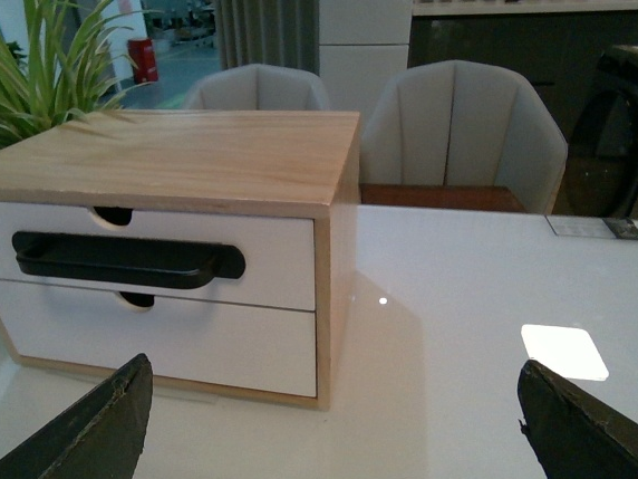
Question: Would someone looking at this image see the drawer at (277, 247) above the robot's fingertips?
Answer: Yes

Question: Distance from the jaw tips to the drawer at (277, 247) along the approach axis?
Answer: Around 21.5 cm

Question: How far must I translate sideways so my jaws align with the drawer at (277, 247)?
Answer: Left: 2.4 cm

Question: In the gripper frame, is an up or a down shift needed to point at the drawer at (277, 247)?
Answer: Down

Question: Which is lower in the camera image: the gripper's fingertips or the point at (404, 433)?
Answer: The point at (404, 433)

